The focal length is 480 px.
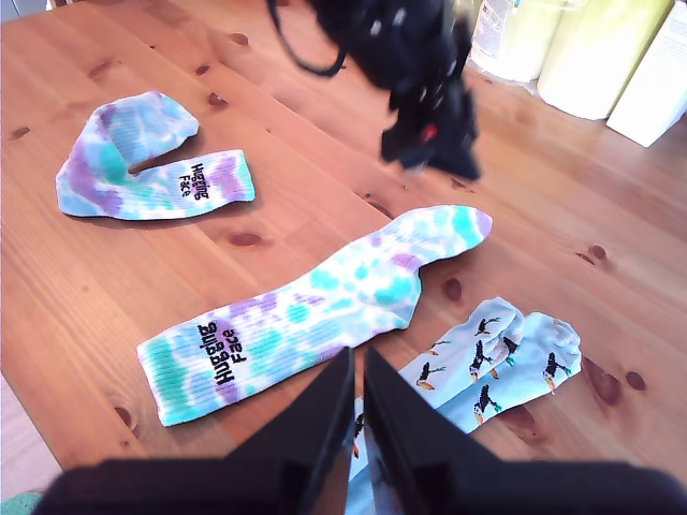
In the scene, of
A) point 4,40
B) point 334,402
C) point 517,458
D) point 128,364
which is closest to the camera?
point 334,402

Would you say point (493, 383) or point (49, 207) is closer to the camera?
point (493, 383)

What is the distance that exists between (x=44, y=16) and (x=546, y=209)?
71.1 cm

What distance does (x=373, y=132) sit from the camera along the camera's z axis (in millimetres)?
547

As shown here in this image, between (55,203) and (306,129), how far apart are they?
259mm

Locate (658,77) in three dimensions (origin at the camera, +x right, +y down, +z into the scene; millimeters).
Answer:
(324, -193, 513)

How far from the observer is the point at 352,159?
515 millimetres

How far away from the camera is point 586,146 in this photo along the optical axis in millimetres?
554

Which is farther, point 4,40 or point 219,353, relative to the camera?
point 4,40

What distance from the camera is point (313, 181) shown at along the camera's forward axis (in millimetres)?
488

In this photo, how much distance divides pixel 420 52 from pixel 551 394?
253 mm

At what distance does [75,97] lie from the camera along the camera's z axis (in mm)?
555

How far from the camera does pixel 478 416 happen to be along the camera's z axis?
1.066 feet

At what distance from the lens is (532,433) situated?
1.100ft

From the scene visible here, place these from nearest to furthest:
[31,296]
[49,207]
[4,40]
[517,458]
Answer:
1. [517,458]
2. [31,296]
3. [49,207]
4. [4,40]

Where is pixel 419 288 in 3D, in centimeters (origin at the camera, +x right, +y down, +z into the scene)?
(5.4, 2.2, 38.5)

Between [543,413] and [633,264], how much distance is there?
18.7 cm

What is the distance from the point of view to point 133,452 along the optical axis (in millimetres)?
312

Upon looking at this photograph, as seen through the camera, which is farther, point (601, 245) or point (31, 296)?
point (601, 245)

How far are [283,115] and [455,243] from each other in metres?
0.268

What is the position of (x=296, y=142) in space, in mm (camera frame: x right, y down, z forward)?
(-59, -128, 526)

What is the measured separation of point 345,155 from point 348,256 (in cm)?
15.9

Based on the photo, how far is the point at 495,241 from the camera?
0.450 metres
